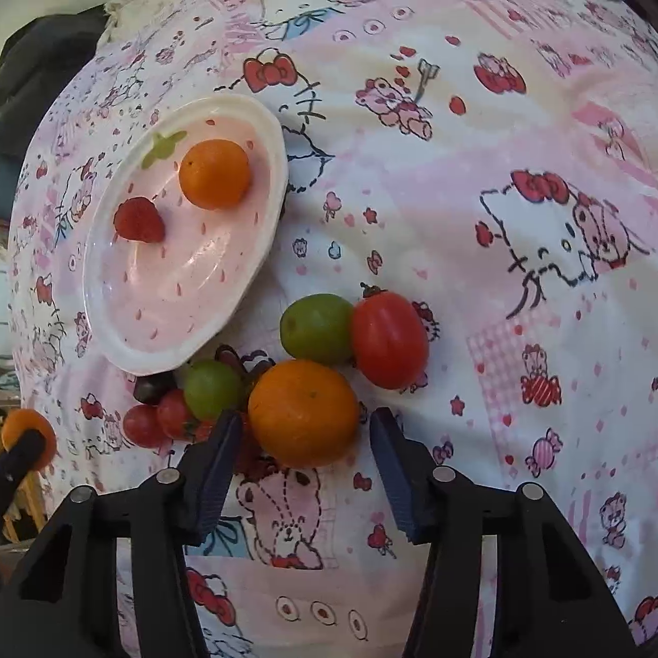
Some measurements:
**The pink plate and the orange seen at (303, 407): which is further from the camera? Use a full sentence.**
Of the pink plate and the orange seen at (303, 407), the one sitting further away is the pink plate.

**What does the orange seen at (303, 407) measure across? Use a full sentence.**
A grasp on the orange seen at (303, 407) requires a jaw opening of about 4.2 centimetres.

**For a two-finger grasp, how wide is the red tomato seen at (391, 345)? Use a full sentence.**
The real-world width of the red tomato seen at (391, 345) is close to 2.7 centimetres.

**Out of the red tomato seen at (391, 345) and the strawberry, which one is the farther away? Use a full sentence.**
Of the red tomato seen at (391, 345) and the strawberry, the one with the larger depth is the strawberry.

